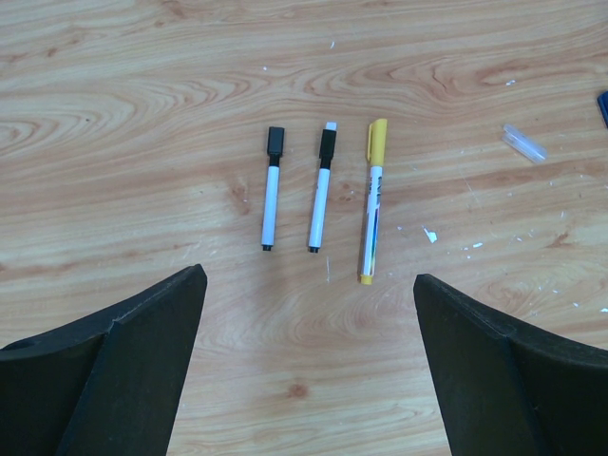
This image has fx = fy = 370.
- Does the white pen at x=328, y=140 lie closer than 10 inches to the tips of the claw? Write 1 for yes and 0 for no.
= 1
- How far forward is the yellow pen at x=376, y=140, measured from the fingertips along where the gripper points? Give it in inches.
= 7.2
- Does the yellow pen at x=376, y=140 appear on the left or right relative to the tool tip?
= right
